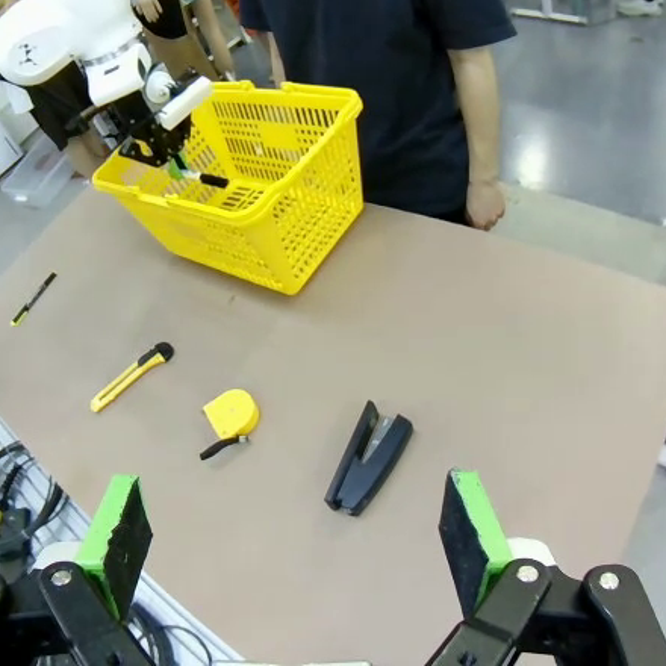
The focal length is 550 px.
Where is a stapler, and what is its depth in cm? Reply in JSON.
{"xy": [380, 438], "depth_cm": 57.0}
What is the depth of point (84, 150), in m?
2.39
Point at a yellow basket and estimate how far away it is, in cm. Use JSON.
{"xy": [282, 147], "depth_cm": 82.7}
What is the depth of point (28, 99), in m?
2.03
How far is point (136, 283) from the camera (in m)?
0.89
